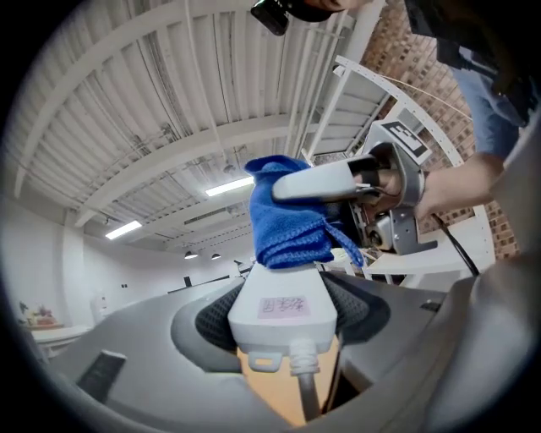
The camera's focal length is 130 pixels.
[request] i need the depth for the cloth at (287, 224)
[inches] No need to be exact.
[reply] 4 inches
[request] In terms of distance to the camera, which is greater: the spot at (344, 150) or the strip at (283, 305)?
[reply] The spot at (344, 150)
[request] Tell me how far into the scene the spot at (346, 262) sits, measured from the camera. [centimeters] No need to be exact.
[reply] 118 centimeters
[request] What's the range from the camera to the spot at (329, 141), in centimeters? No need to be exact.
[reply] 117 centimeters
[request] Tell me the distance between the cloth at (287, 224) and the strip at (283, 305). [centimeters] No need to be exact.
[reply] 6 centimeters
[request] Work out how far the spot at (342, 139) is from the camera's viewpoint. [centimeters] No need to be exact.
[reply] 120 centimeters
